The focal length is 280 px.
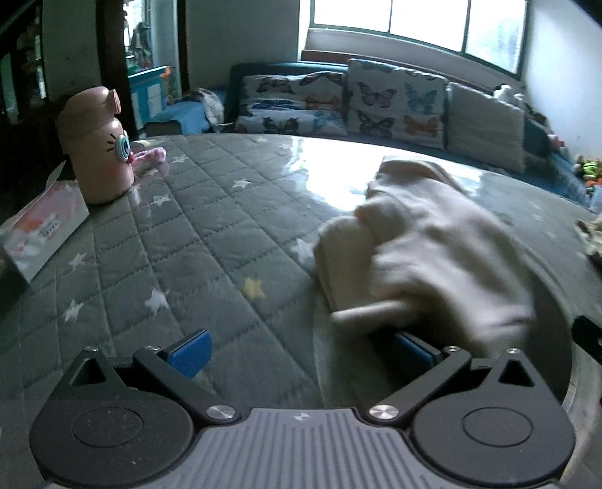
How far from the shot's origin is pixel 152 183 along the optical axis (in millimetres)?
329

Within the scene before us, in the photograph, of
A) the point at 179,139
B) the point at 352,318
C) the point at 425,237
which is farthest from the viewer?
the point at 179,139

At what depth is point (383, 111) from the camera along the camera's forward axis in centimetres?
139.2

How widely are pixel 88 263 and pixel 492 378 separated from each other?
1.042ft

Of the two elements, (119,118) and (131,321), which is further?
(119,118)

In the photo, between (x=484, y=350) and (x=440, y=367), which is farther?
(x=484, y=350)

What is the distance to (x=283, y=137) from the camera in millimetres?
452

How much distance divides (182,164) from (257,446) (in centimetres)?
40.8

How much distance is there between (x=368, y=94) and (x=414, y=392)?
1692mm

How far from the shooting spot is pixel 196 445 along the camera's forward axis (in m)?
0.05

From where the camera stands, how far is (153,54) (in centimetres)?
257.6

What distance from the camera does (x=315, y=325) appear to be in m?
0.19

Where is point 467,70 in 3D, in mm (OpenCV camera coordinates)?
(1472, -1738, 1702)

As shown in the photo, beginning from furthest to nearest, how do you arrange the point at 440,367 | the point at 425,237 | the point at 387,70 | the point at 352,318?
the point at 387,70 → the point at 425,237 → the point at 352,318 → the point at 440,367

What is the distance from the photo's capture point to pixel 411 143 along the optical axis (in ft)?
4.73

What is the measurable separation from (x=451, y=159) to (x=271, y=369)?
1625 mm

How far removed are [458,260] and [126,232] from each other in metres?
0.31

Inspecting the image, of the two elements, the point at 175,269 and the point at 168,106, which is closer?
the point at 175,269

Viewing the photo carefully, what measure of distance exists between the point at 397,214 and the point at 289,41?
183.3 centimetres

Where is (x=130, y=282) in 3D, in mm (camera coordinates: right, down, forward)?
(-151, 16, 209)

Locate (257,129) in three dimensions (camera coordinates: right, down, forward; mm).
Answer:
(-243, -716, 1339)

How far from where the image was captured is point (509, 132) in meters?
1.29

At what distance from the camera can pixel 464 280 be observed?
0.14m
